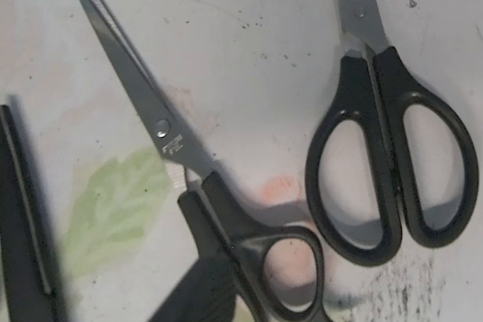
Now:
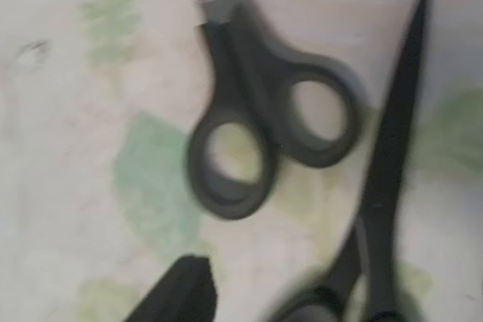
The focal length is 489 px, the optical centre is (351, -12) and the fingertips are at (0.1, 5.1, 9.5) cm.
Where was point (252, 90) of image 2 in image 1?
out of view
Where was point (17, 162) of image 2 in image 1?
out of view
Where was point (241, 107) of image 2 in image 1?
out of view
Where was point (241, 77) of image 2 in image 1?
out of view
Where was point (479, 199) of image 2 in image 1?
[151, 261]
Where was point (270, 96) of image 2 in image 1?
out of view
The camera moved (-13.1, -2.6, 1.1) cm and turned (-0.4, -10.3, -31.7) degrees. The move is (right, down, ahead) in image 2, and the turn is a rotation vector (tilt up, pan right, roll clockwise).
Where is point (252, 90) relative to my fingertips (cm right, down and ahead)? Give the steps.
Same point in image 1: out of view, so can't triangulate
Estimated depth ~ 18.2 cm
Right of the camera ~ -3.7 cm
Down from the camera ~ 3.5 cm
From the fingertips = (right, down, depth) - fingertips = (-3.7, 3.5, 18.2) - (0.1, 5.1, 9.5) = (-3.8, -1.6, 8.7) cm
Would closing now pinch that exact spot? no
